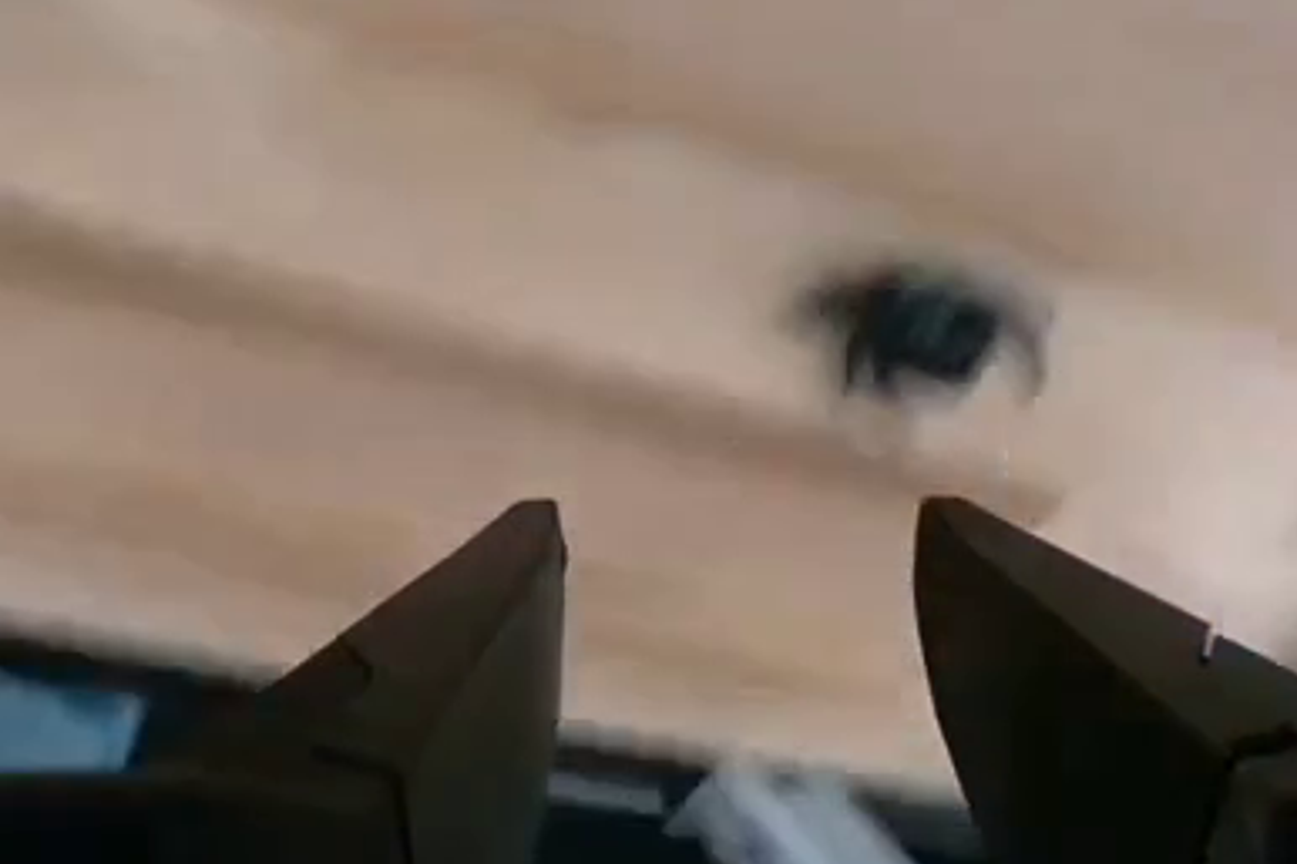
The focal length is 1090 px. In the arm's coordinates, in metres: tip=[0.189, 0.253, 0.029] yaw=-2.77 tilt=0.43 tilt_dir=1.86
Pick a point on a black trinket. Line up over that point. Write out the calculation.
Black trinket: pixel (918, 331)
Where the gripper would land: (750, 303)
Error right in the image ≈ 0.021 m
Error up in the image ≈ -0.003 m
Image right, in the arm's axes = (cos(yaw), sin(yaw)) = (cos(-2.77), sin(-2.77)) = (-0.932, -0.363)
Image up, in the arm's axes = (-sin(yaw), cos(yaw)) = (0.363, -0.932)
Move = error right * image right + error up * image up = 0.021 * (-0.932, -0.363) + (-0.003) * (0.363, -0.932) = (-0.021, -0.005) m
Target = tip + move = (0.189, 0.253) + (-0.021, -0.005) = (0.168, 0.248) m
Length of the move = sqrt((-0.021)^2 + (-0.005)^2) = 0.022 m
Already lined up (within 0.02 m)? 0.022 >= 0.02, so no
